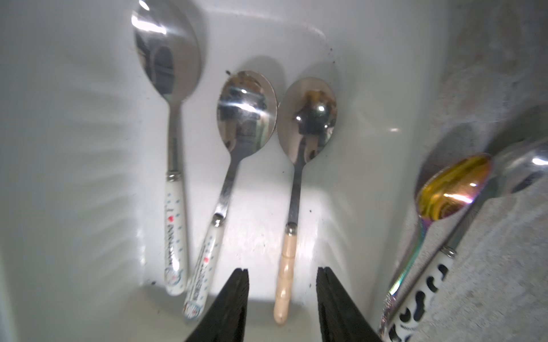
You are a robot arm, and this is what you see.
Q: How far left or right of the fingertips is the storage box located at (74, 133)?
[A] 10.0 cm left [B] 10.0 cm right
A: [A]
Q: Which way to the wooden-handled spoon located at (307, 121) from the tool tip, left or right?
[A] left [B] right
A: [B]
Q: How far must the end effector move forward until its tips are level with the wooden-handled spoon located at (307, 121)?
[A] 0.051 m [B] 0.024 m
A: [A]
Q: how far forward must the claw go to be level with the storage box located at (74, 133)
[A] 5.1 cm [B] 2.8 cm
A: [B]
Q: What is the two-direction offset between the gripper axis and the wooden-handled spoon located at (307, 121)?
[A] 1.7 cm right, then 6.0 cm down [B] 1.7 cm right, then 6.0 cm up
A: [B]
